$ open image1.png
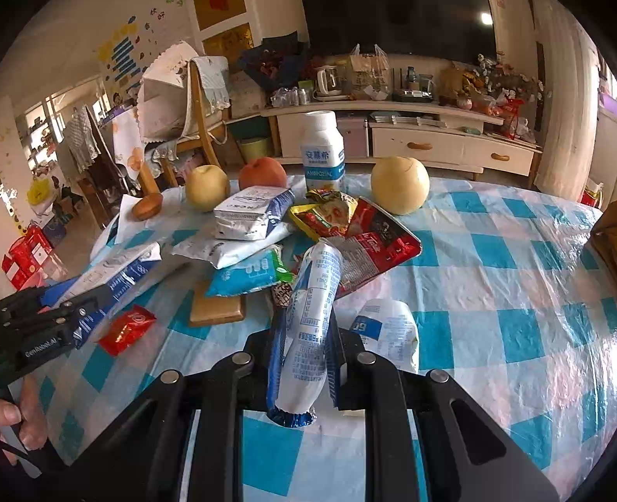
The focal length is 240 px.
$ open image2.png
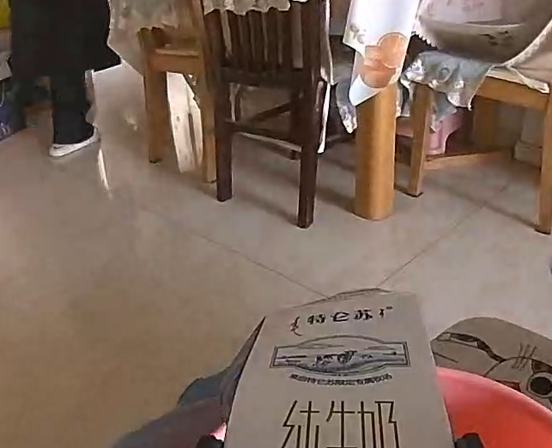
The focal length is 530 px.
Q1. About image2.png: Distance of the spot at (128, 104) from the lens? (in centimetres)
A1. 272.5

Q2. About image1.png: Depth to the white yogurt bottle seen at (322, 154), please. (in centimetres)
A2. 27.4

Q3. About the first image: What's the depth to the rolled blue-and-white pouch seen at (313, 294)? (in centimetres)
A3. 10.5

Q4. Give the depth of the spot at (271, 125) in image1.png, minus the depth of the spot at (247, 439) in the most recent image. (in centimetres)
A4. 121.8

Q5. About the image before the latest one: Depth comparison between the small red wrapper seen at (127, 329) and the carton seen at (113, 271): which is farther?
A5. small red wrapper

